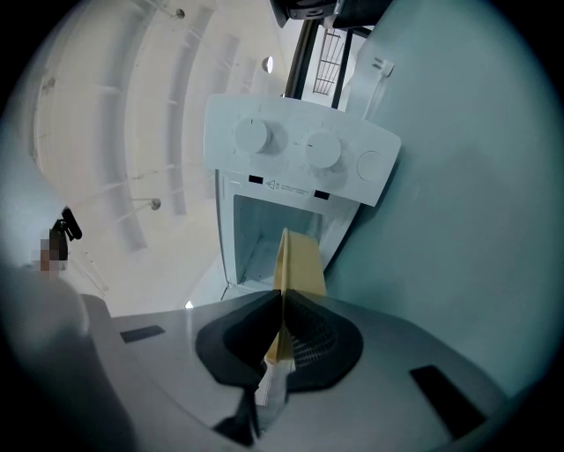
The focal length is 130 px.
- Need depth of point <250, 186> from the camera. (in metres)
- 0.204 m.
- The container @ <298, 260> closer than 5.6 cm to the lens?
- No.
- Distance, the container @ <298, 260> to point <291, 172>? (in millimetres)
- 102 mm.
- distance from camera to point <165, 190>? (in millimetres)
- 2493 mm.
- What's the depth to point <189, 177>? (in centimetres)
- 307.8 cm.
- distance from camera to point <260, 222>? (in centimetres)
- 54.6 cm.
